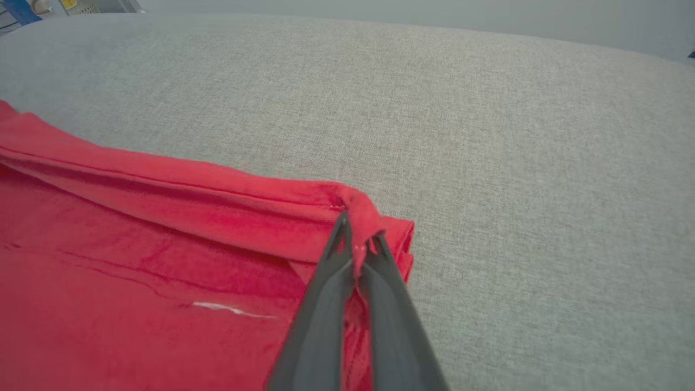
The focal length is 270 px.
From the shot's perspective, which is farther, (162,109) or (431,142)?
(162,109)

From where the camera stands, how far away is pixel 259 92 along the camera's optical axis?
0.749 feet

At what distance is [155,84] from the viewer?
0.810 ft

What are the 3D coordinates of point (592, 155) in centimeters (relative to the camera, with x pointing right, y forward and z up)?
(17.2, 17.9, 2.7)

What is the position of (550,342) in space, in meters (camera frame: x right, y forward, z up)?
(0.099, 0.125, -0.072)

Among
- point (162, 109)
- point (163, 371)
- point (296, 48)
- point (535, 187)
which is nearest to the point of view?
point (163, 371)

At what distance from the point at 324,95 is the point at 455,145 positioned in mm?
112

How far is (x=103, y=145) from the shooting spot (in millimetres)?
209

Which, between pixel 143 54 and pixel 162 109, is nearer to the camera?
pixel 162 109

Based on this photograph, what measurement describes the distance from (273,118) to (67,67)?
28.1 cm

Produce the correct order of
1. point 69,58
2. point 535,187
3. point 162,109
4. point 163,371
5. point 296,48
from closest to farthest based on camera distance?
point 163,371
point 535,187
point 162,109
point 296,48
point 69,58

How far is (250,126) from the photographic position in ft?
0.681

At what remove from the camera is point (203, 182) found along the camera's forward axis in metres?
0.155

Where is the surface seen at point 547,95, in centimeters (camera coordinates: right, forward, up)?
(16.5, 21.3, 8.1)

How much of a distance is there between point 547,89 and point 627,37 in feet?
1.184

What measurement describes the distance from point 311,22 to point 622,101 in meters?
0.314

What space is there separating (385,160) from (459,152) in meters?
0.052

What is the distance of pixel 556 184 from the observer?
0.167 metres

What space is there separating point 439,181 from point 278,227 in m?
0.104

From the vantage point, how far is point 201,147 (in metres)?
0.200

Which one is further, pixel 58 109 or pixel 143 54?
pixel 143 54

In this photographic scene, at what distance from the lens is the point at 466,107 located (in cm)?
20.8

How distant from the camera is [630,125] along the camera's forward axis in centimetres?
19.4
